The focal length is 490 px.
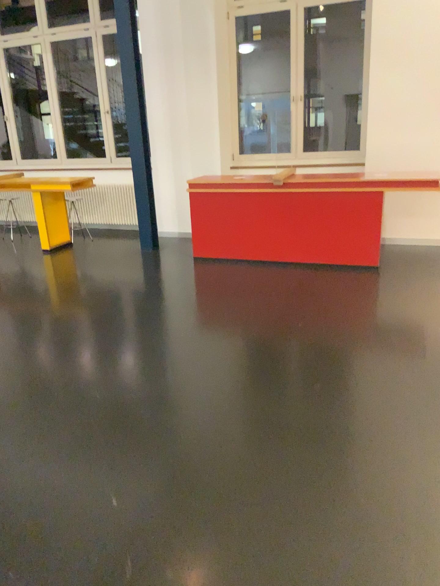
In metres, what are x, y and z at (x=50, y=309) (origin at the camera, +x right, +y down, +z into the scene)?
(-1.44, 0.19, 4.15)

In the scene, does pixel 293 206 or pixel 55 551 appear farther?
pixel 293 206

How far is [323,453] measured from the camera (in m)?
2.21

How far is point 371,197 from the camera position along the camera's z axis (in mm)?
4645

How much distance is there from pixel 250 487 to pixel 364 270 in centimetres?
326

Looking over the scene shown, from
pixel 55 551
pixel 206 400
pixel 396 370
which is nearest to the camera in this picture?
pixel 55 551

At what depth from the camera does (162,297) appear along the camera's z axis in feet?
14.1

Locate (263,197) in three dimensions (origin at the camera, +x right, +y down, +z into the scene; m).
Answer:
(0.45, -0.92, 4.96)

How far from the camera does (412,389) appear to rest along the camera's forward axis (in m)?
2.69

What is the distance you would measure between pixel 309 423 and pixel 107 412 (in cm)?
107

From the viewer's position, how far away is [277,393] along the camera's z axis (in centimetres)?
271

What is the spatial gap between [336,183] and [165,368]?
2.70 meters

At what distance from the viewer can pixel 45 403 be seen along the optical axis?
2738 mm

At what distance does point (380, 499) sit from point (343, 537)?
0.26m

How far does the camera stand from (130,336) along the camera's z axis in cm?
355

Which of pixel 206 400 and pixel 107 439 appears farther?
pixel 206 400

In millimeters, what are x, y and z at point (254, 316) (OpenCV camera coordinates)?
(276, 230, 3805)

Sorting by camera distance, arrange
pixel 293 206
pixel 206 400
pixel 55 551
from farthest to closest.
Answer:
1. pixel 293 206
2. pixel 206 400
3. pixel 55 551

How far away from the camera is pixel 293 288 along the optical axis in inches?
172

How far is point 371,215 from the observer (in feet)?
15.4

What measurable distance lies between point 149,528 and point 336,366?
1.57m

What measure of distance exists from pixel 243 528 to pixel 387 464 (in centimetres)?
72
